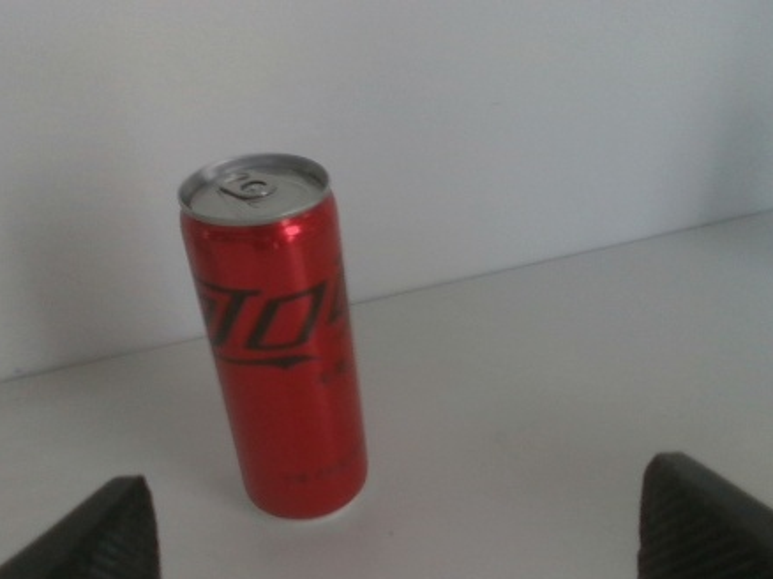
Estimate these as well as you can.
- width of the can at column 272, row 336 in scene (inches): 2
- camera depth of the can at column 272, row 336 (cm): 28
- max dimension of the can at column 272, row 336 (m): 0.15
